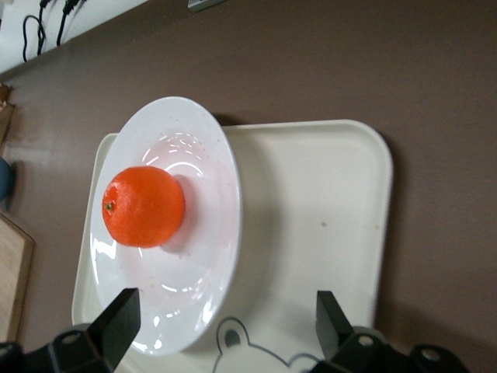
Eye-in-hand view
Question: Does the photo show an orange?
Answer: Yep.

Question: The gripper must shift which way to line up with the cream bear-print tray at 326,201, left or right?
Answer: Right.

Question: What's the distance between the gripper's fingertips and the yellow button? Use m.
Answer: I'd need a view that shows the yellow button, and this one doesn't.

